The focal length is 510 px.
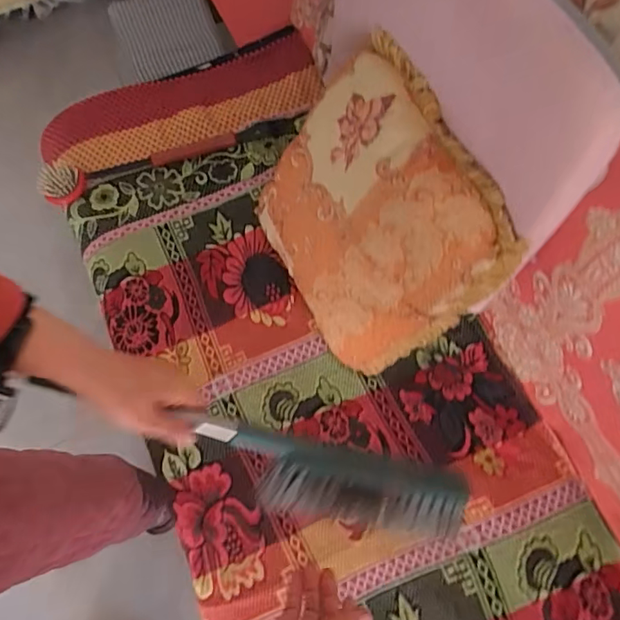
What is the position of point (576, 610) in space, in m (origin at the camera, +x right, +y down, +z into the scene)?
(0.351, 0.395, 0.674)

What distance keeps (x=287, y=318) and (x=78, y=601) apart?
75.2cm

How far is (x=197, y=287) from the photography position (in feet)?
2.796

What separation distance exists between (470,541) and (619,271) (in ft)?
1.390

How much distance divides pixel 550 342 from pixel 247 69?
75.7 centimetres

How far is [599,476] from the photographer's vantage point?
2.291ft

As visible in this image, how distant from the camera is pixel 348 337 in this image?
0.727 m

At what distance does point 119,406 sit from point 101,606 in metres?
0.863

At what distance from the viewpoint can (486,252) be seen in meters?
0.571

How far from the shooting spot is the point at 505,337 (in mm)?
755

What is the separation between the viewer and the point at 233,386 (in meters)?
0.789

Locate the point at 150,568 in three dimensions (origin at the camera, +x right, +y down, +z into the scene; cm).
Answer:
(-34.1, 55.4, 109.9)

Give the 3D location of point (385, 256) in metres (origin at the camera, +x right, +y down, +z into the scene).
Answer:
(0.094, -0.067, 0.635)

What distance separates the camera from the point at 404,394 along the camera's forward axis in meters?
0.773

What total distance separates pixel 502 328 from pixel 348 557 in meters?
0.392

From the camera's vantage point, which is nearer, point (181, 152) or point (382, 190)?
point (382, 190)

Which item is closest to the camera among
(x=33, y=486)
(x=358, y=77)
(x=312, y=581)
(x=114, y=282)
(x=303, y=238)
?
(x=312, y=581)

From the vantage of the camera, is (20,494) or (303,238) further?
(303,238)

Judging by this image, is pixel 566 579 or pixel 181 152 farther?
pixel 181 152

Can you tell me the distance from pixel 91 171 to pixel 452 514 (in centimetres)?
81.6

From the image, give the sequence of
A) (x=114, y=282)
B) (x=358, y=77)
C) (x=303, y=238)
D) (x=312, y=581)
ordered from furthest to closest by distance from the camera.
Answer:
(x=114, y=282)
(x=303, y=238)
(x=358, y=77)
(x=312, y=581)

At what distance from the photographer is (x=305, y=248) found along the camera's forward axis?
0.734 meters

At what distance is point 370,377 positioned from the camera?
2.573 feet
